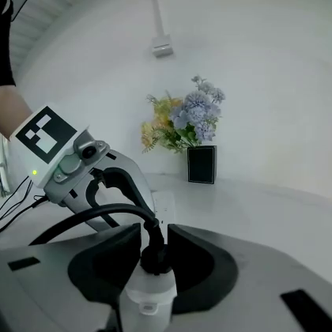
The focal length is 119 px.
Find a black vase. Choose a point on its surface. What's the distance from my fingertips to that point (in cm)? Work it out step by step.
Where the fingertips would meet: pixel (144, 218), depth ≈ 10.7 cm
Black vase: pixel (200, 164), depth ≈ 37.3 cm
Ahead = object depth - fingertip depth = 37.3 - 10.7 = 26.6 cm
Right of the fingertips ≈ 16.4 cm
Down from the fingertips ≈ -4.6 cm
Distance = sqrt(ahead^2 + right^2 + down^2) = sqrt(26.6^2 + 16.4^2 + (-4.6)^2) = 31.6 cm
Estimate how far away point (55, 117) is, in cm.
11.8
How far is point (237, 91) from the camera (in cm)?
37.1
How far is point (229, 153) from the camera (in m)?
0.428
